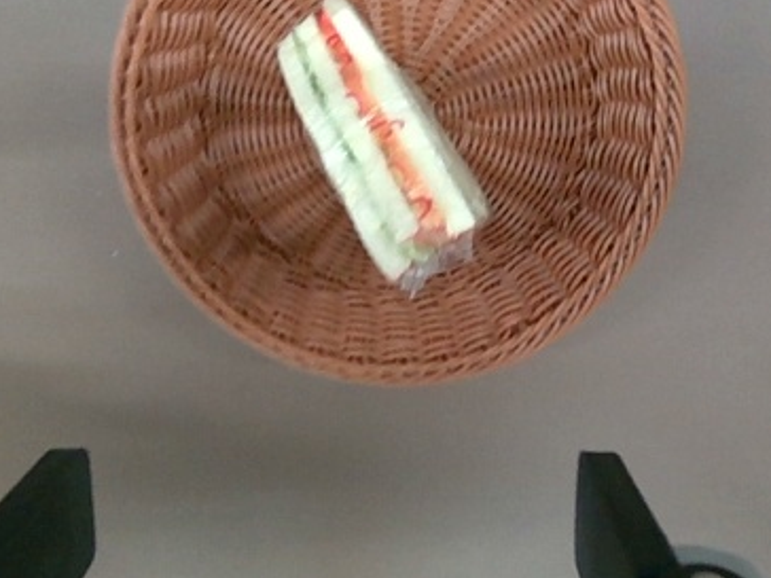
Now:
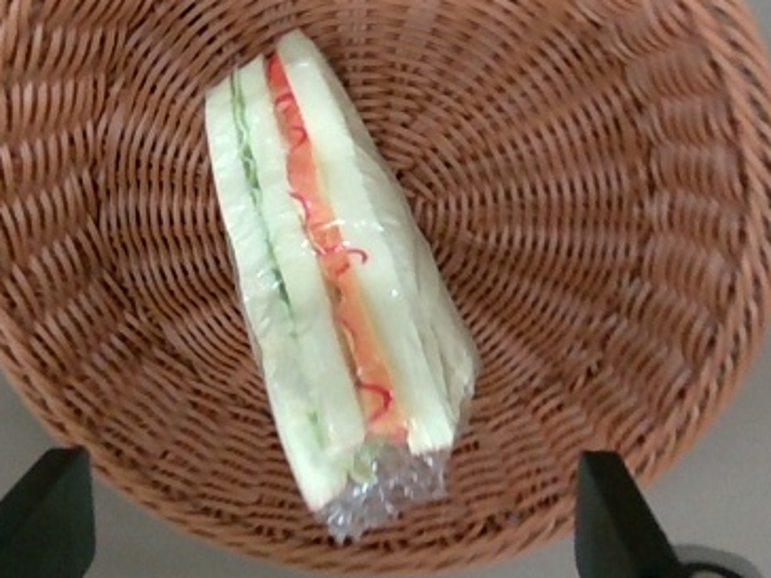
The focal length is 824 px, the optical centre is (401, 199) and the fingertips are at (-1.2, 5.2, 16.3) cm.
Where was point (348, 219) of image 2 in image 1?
[387, 102]
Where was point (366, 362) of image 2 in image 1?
[412, 185]
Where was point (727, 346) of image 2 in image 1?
[658, 169]
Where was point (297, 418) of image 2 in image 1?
[373, 226]
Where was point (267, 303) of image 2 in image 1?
[342, 165]
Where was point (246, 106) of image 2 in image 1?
[307, 47]
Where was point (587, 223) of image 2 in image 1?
[552, 104]
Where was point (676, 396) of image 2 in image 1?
[630, 213]
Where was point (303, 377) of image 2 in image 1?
[373, 201]
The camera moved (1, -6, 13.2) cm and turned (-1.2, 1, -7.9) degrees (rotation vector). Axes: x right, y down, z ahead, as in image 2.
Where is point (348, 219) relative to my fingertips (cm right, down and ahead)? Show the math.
In image 1: (387, 102)
Lens distortion: small
Corrected for the turn = (387, 102) rotated by (1.2, -1, 7.9) degrees = (387, 82)
Disparity in y = 82 - 219 = -137 px
Pixels from centre = 82 - 199 = -117 px
Depth = (focal length · move down - pixels from centre · move ahead) / disparity = (824 · (-6) - (-117) · 13.2) / (-137) = (-4944 - (-1544.4)) / (-137) = -3399.6 / (-137) = 24.8 cm
Right of the camera = (x - centre x) · depth / focal length = (348 - 401) · 24.8 / 824 = -1.6 cm
Down from the camera = (y - centre y) · depth / focal length = (219 - 199) · 24.8 / 824 = 0.6 cm
From the fingertips = (right, down, depth) - fingertips = (-1.6, 0.6, 24.8) - (-1.2, 5.2, 16.3) = (-0.4, -4.6, 8.5) cm
If I closed now, would that point be between the fingertips? no
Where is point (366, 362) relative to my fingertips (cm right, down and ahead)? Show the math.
In image 1: (412, 185)
Lens distortion: small
Corrected for the turn = (412, 185) rotated by (1.2, -1, 7.9) degrees = (401, 168)
Disparity in y = 168 - 362 = -194 px
Pixels from centre = 168 - 199 = -31 px
Depth = (focal length · move down - pixels from centre · move ahead) / disparity = (824 · (-6) - (-31) · 13.2) / (-194) = (-4944 - (-409.2)) / (-194) = -4534.8 / (-194) = 23.4 cm
Right of the camera = (x - centre x) · depth / focal length = (366 - 401) · 23.4 / 824 = -1.0 cm
Down from the camera = (y - centre y) · depth / focal length = (362 - 199) · 23.4 / 824 = 4.6 cm
From the fingertips = (right, down, depth) - fingertips = (-1.0, 4.6, 23.4) - (-1.2, 5.2, 16.3) = (0.2, -0.6, 7.1) cm
If I closed now, would that point be between the fingertips? no
